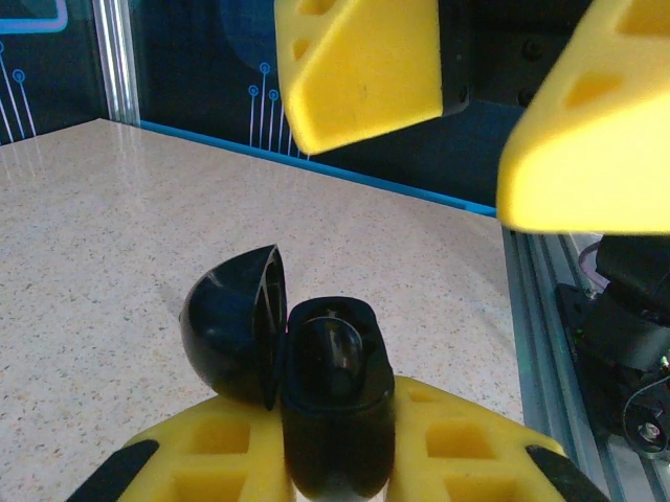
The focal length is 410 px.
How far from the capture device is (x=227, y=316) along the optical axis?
0.065 m

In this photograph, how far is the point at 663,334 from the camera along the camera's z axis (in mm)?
318

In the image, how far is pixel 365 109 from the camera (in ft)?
0.316

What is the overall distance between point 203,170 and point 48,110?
0.277m

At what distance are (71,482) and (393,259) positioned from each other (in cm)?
34.2

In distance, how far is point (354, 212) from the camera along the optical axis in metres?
0.552

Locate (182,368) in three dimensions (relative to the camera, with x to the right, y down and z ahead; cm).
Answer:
(-11.2, 8.7, 29.9)

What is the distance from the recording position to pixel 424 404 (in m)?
0.072

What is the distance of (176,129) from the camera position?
0.752 metres

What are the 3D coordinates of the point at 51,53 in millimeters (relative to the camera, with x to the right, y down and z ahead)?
(-429, -298, 611)

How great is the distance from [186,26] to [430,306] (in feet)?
1.962

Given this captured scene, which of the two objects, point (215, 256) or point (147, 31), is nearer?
point (215, 256)

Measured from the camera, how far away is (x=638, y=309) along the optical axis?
32.7cm

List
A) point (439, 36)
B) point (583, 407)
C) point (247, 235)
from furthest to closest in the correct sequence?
point (247, 235), point (583, 407), point (439, 36)

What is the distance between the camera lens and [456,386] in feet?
1.049

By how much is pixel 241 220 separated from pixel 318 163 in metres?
0.253

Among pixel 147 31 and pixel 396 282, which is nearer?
pixel 396 282
